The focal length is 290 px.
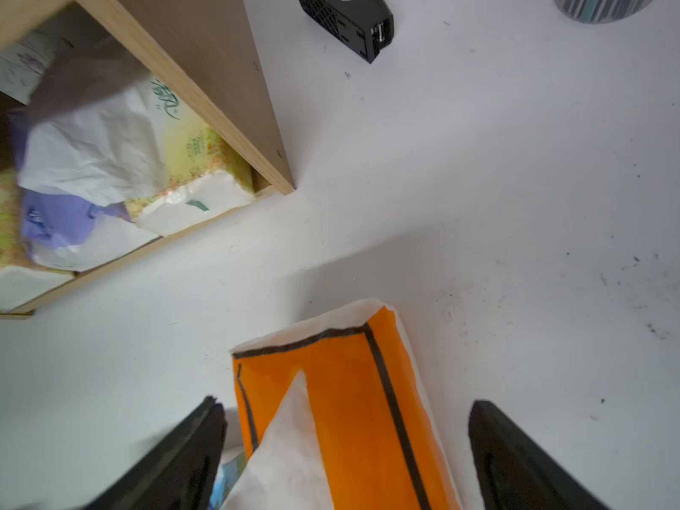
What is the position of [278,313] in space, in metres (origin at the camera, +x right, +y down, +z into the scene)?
(-0.050, 0.044, 0.230)

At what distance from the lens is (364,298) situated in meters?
0.215

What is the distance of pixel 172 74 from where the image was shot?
0.133m

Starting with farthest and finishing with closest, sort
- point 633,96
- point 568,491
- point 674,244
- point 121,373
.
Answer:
point 121,373 → point 633,96 → point 674,244 → point 568,491

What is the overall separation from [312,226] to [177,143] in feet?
0.362

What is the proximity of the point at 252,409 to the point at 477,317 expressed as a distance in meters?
0.149

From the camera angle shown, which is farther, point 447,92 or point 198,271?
point 198,271

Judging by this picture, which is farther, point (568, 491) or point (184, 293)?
point (184, 293)

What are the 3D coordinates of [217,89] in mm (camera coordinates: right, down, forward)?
(-70, -89, 164)

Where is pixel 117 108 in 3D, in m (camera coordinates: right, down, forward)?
(-0.156, -0.095, 0.199)

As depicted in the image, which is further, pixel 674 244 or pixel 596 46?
pixel 596 46

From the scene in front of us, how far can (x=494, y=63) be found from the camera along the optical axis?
0.226 m

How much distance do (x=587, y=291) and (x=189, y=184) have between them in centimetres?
26.9

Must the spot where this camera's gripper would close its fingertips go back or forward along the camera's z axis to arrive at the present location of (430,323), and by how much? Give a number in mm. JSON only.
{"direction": "forward", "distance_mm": 105}

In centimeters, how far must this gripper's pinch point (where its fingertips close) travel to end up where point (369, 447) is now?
4.7

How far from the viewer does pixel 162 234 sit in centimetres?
24.9

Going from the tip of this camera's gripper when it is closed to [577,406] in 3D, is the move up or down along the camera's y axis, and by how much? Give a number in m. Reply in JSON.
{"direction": "down", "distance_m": 0.034}

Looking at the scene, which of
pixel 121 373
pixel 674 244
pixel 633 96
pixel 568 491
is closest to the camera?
pixel 568 491

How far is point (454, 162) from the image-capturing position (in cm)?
21.8

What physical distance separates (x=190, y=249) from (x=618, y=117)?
0.347m

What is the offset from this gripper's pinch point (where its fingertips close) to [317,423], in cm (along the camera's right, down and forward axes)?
(-1.1, 2.3, 3.9)

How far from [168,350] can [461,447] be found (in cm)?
24.0

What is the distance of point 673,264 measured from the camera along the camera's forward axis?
17.3 cm

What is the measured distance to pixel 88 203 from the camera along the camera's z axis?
0.214m

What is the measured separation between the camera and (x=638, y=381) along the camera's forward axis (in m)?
0.166

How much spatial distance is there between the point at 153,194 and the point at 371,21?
0.694 feet

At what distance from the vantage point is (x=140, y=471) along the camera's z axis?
70 millimetres
